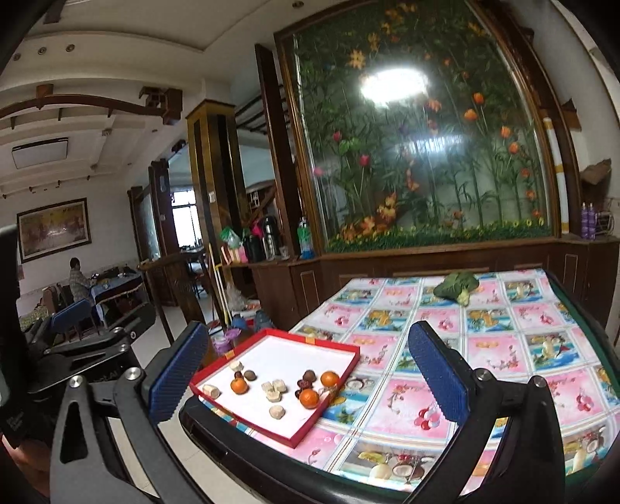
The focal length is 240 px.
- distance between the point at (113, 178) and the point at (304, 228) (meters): 4.75
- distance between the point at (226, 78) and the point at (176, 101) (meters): 0.70
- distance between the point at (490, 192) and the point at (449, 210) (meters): 0.33
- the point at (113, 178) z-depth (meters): 3.66
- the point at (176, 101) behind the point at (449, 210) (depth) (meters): 0.50
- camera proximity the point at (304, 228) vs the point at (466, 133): point at (466, 133)
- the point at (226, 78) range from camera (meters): 2.13
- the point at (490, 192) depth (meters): 1.16
